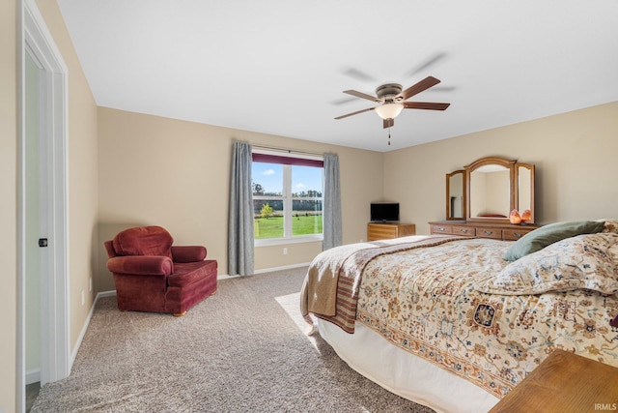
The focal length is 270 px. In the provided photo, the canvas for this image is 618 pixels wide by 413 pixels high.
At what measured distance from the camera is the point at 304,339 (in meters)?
2.35

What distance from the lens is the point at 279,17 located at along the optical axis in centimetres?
182

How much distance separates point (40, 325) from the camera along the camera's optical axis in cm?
182

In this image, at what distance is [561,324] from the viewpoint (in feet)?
3.59

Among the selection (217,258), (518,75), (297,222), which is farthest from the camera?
(297,222)

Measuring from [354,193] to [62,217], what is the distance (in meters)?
4.76

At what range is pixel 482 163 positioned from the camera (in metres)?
4.39

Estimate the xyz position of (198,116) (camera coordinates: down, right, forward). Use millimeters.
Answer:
(-1287, -1584, 3803)

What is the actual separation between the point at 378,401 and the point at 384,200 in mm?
4935

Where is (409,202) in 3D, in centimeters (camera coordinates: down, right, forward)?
(-8, 214, 562)

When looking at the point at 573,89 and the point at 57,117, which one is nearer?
the point at 57,117

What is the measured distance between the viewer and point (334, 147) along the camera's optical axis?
17.9ft

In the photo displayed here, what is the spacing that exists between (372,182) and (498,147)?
95.0 inches

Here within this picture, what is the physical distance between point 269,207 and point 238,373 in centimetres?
324

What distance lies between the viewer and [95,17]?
1841 mm

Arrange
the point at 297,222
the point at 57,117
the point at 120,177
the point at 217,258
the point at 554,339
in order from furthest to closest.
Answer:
1. the point at 297,222
2. the point at 217,258
3. the point at 120,177
4. the point at 57,117
5. the point at 554,339

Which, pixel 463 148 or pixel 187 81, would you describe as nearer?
pixel 187 81

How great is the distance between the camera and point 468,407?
4.36 ft

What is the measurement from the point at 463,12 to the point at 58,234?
309 centimetres

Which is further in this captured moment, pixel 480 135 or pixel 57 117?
pixel 480 135

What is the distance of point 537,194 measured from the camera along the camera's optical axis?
3881mm

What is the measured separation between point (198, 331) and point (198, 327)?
8 cm

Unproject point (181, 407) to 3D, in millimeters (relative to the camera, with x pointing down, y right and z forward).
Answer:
(1182, -753, 1562)
